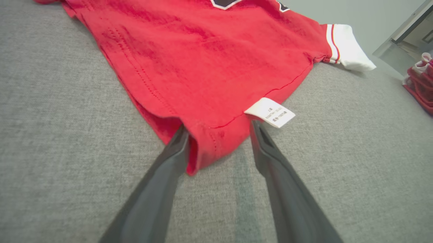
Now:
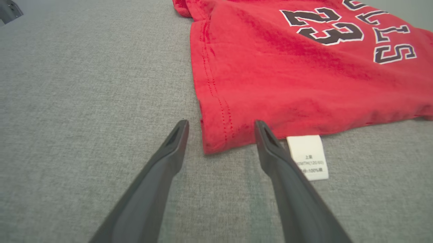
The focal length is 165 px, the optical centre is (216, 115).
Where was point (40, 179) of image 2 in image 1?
out of view
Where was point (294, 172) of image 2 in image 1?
on the gripper
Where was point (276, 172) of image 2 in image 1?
on the gripper
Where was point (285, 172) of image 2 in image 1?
on the gripper
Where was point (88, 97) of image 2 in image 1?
out of view
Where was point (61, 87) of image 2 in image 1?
out of view
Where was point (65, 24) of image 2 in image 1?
out of view
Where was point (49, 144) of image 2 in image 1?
out of view
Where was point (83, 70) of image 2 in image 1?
out of view
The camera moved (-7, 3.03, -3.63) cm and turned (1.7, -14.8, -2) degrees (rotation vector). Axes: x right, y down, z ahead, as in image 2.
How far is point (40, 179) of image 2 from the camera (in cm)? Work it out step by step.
Same point in image 1: out of view, so can't triangulate
Depth ≈ 9.8 cm
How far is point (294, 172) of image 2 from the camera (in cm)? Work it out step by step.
Same point in image 1: it moves with the camera, so can't triangulate
Depth ≈ 6.7 cm
